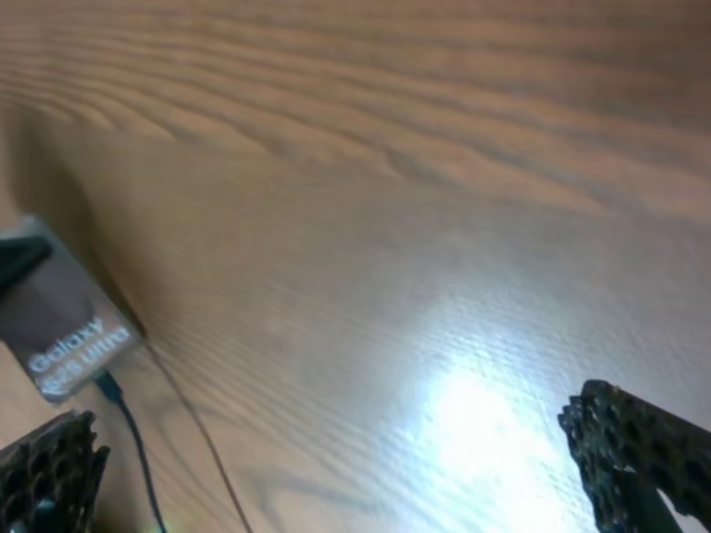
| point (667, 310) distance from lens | 0.190 meters |
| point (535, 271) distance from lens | 0.212 meters |
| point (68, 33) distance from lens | 0.372 meters |
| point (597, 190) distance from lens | 0.197 meters |
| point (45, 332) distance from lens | 0.350 meters |
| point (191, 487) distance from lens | 0.355 meters |
